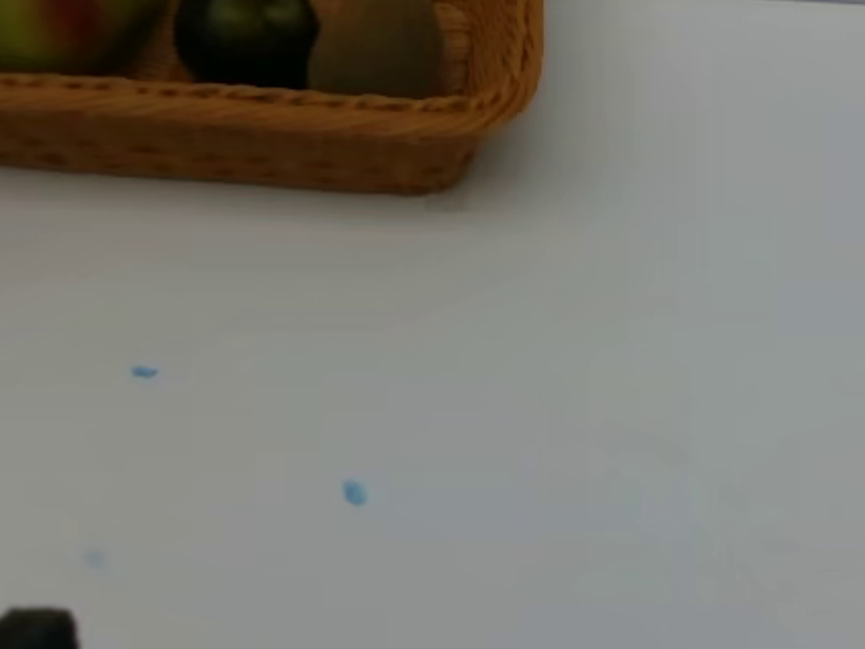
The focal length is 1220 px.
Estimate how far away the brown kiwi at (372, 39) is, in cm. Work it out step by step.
Real span ≈ 5.8 cm
Opposite edges: (318, 39), (442, 39)
Span in the image = 442 - 318 = 124 px
Depth = focal length * real span / span in the image = 1220 * 5.8 / 124 = 57.1 cm
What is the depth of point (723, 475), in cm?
48.6
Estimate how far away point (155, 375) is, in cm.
50.8
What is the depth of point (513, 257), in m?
0.567
